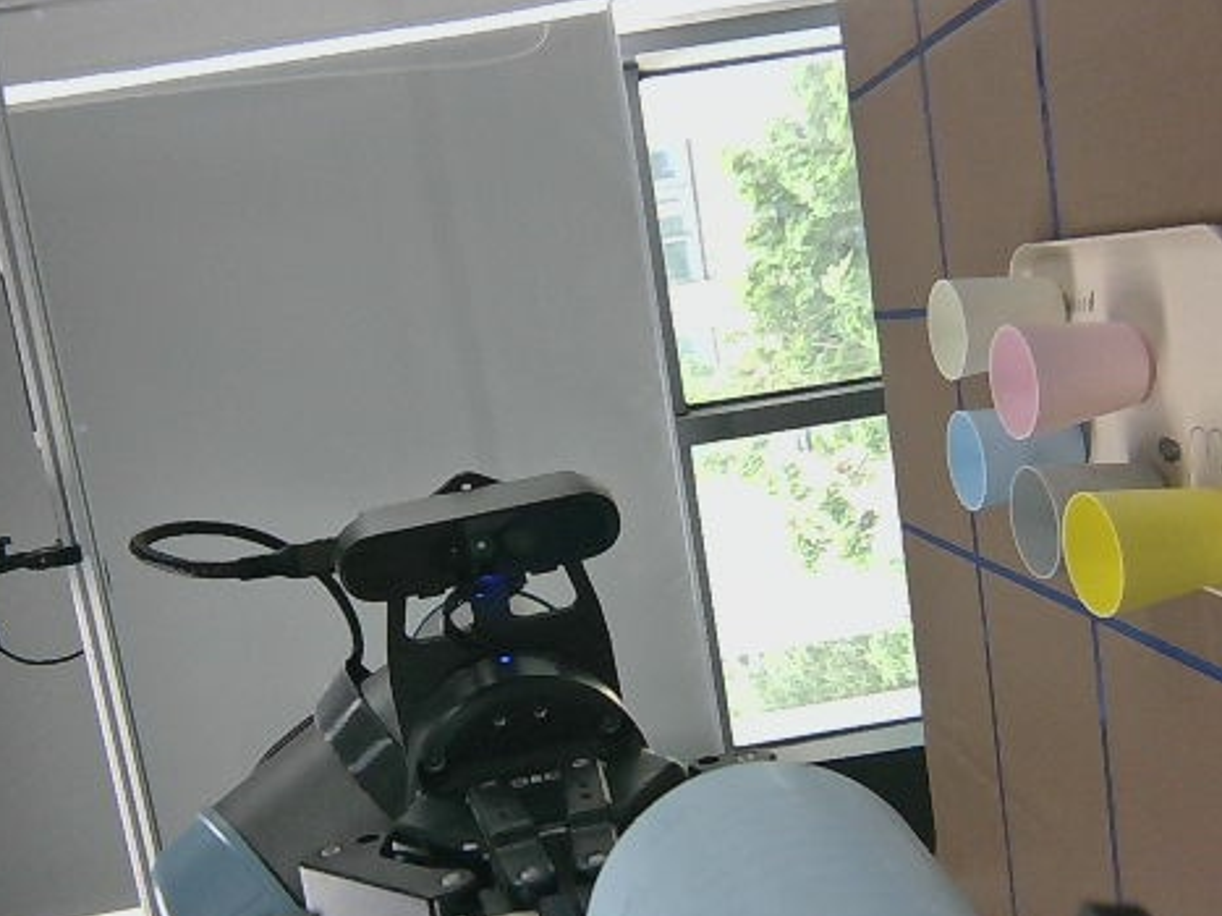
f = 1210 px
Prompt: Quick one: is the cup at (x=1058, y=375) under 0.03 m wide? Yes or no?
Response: no

